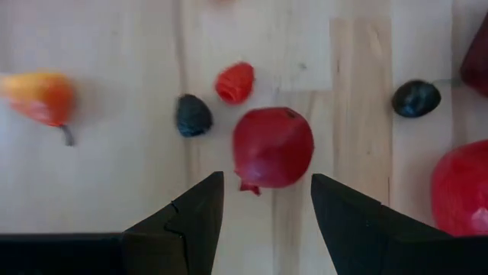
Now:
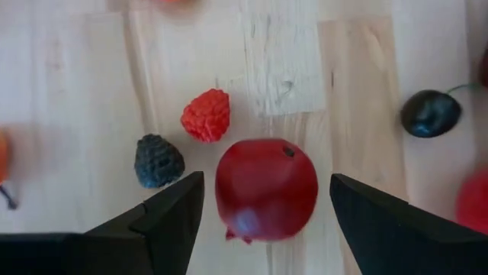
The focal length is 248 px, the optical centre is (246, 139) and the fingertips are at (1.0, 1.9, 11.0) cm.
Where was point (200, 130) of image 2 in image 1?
[229, 90]
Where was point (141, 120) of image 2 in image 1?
[180, 82]
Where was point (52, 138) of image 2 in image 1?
[108, 92]
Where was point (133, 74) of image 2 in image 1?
[177, 46]
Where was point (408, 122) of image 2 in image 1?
[397, 104]
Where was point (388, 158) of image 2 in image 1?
[379, 134]
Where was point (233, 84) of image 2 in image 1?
[258, 61]
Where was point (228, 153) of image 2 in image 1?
[245, 116]
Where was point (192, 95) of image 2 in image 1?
[225, 64]
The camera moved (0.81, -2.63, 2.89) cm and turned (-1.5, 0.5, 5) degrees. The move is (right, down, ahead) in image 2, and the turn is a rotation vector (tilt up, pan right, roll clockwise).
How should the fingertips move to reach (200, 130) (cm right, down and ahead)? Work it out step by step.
Same point in image 1: (229, 90)
Lens distortion: small
Corrected for the turn = (229, 90) rotated by (1.5, -0.5, -5) degrees = (222, 85)
Disparity in y = 85 − 130 = -45 px
Pixels from centre = 85 − 139 = -54 px
Depth = (focal length × move down − pixels from centre × move ahead) ÷ disparity = (248 × (-2.63) − (-54) × 2.89) ÷ (-45) = (-652.24 − (-156.06)) ÷ (-45) = -496.18 ÷ (-45) = 11.0 cm
Right of the camera = (x − centre x) × depth ÷ focal length = (200 − 246) × 11.0 ÷ 248 = -2.0 cm
Down from the camera = (y − centre y) × depth ÷ focal length = (130 − 139) × 11.0 ÷ 248 = -0.4 cm
From the fingertips = (right, down, depth) − fingertips = (-2.0, -0.4, 11.0) − (1.0, 1.9, 11.0) = (-3.0, -2.3, 0.0) cm
If I closed now, would that point be between the fingertips? no
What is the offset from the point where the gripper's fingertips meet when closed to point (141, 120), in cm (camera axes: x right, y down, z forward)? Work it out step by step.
Same point in image 1: (180, 82)
Lens distortion: small
Corrected for the turn = (180, 82) rotated by (1.5, -0.5, -5) degrees = (172, 81)
Disparity in y = 81 − 120 = -39 px
Pixels from centre = 81 − 139 = -58 px
Depth = (focal length × move down − pixels from centre × move ahead) ÷ disparity = (248 × (-2.63) − (-58) × 2.89) ÷ (-39) = (-652.24 − (-167.62)) ÷ (-39) = -484.62 ÷ (-39) = 12.4 cm
Right of the camera = (x − centre x) × depth ÷ focal length = (141 − 246) × 12.4 ÷ 248 = -5.2 cm
Down from the camera = (y − centre y) × depth ÷ focal length = (120 − 139) × 12.4 ÷ 248 = -0.9 cm
From the fingertips = (right, down, depth) − fingertips = (-5.2, -0.9, 12.4) − (1.0, 1.9, 11.0) = (-6.2, -2.8, 1.4) cm
If I closed now, would that point be between the fingertips? no
